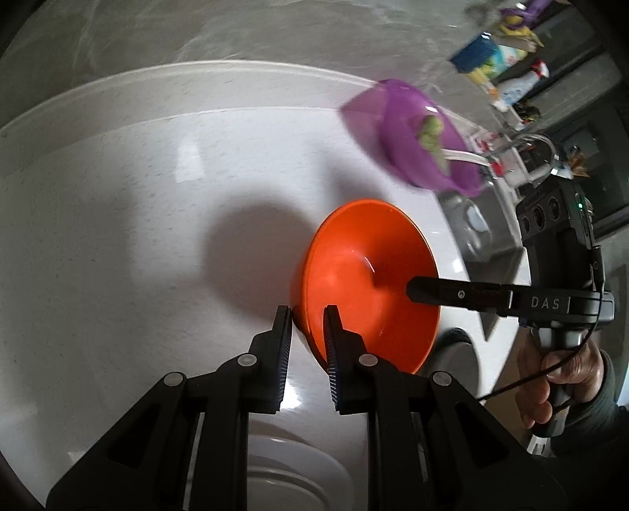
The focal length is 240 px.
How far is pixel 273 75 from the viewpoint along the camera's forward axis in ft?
0.616

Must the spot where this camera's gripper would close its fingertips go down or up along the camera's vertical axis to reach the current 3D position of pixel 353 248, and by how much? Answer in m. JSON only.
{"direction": "up", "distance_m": 0.040}

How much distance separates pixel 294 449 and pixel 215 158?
249 millimetres

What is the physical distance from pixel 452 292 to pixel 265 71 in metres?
0.242

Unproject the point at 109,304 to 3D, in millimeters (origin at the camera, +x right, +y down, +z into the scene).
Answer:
(-135, 32, 118)

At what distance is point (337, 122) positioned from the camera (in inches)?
10.93

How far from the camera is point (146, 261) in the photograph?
0.139m

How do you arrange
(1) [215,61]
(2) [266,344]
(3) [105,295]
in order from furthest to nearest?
(1) [215,61], (3) [105,295], (2) [266,344]

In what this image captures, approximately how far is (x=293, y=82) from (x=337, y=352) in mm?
255

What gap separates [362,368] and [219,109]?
0.820 feet

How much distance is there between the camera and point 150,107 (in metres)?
0.148

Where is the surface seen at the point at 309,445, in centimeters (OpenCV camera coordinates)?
(-0.1, 15.5, 15.3)

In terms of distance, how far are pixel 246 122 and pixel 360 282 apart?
7.35 inches

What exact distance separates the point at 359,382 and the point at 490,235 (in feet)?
3.514

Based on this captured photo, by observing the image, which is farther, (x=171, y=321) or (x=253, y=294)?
(x=253, y=294)

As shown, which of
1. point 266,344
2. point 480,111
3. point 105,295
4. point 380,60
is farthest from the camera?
point 480,111

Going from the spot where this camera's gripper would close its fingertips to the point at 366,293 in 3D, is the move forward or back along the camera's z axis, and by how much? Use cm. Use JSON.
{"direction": "forward", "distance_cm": 3.1}

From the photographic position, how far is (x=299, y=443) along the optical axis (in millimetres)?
150

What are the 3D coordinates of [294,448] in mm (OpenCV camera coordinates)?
(-12, 153, 146)

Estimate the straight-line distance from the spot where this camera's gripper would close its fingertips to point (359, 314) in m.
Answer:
0.044

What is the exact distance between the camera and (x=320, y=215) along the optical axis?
0.219 meters

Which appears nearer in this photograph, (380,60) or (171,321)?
(171,321)

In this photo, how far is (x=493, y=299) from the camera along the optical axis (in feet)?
0.371

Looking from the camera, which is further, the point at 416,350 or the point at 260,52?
the point at 260,52

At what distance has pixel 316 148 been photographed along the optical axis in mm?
242

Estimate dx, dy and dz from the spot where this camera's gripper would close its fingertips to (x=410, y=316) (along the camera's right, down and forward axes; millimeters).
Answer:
(68, 6, 19)

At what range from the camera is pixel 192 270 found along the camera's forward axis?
0.506 feet
